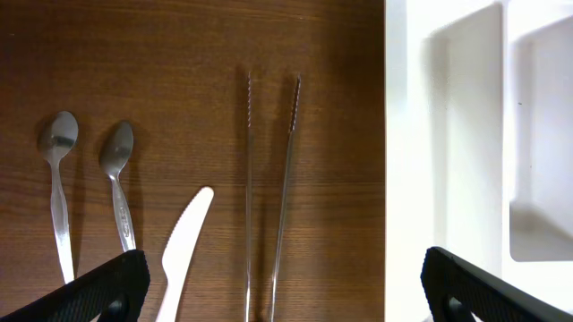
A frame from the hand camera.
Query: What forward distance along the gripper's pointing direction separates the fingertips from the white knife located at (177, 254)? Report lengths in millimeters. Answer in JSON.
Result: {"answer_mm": 109}
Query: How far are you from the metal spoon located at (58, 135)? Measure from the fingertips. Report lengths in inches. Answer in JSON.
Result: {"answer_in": 9}
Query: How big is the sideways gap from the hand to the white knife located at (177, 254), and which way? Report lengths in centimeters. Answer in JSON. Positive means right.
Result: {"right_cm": -9}
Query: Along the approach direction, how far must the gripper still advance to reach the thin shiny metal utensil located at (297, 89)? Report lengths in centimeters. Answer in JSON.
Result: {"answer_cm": 18}
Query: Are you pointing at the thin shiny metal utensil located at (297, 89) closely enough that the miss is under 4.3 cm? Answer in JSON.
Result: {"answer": true}
